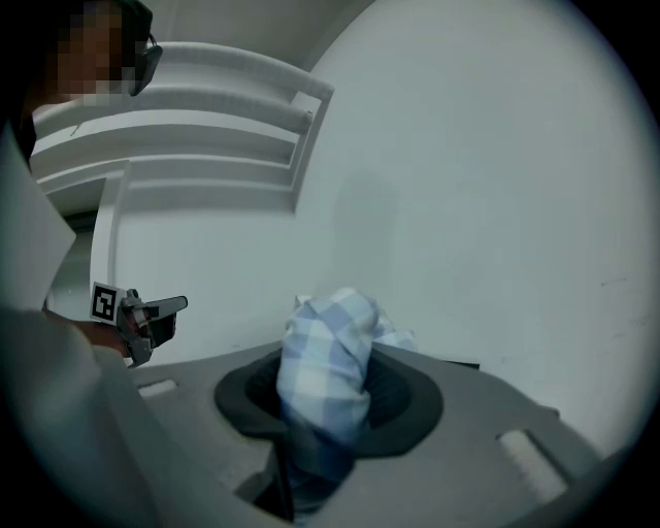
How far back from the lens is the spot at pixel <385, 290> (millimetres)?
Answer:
about 443mm
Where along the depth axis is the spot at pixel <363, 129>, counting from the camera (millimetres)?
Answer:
about 432mm
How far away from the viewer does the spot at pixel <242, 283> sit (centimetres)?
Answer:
about 67.5cm
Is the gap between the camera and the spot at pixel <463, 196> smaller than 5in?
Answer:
no
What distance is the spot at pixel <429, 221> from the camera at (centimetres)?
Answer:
about 32.3cm
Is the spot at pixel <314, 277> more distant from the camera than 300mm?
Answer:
yes
